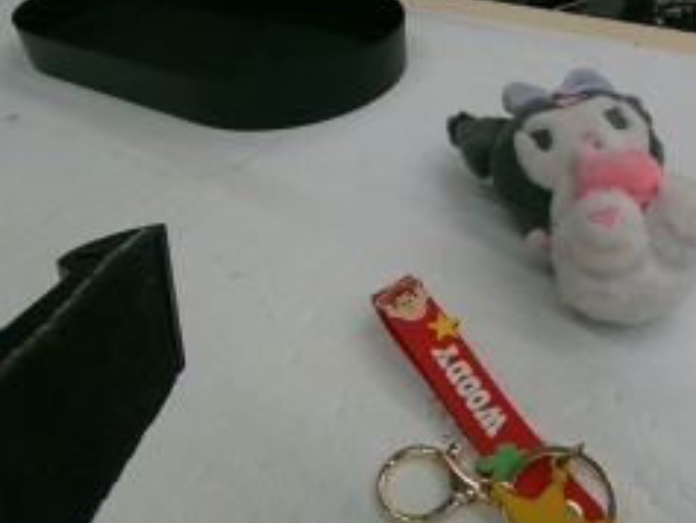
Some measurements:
[request] After a horizontal flip of the picture, would the plush toy at [621, 218] sit further to the right or left than the red rubber keychain strap at [421, 327]?
[reply] left
[request] After mirroring the image horizontally, which of the two has the larger x coordinate, the plush toy at [621, 218] or the red rubber keychain strap at [421, 327]?
[reply] the red rubber keychain strap
[request] With y measured upward from the image's bottom edge, is the y of the red rubber keychain strap at [421, 327] greater than the y of the plush toy at [621, 218]?
[reply] no
[request] If your eyes travel down the frame, which of the red rubber keychain strap at [421, 327] or the plush toy at [621, 218] is the final one they meet?
[reply] the red rubber keychain strap
